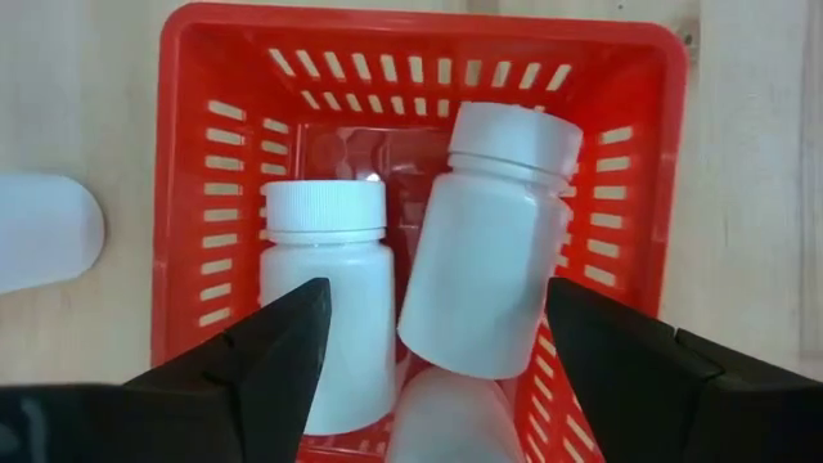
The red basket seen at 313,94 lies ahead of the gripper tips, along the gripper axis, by 1.5 inches.
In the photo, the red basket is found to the left of the gripper.
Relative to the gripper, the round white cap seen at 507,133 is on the right.
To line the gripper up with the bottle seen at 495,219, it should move 0.4 inches right and 0.8 inches up.
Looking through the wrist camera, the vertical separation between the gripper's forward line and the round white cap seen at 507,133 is 1.6 inches up.
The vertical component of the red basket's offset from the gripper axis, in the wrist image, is 1.9 inches up.
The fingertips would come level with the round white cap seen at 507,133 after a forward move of 0.3 inches.
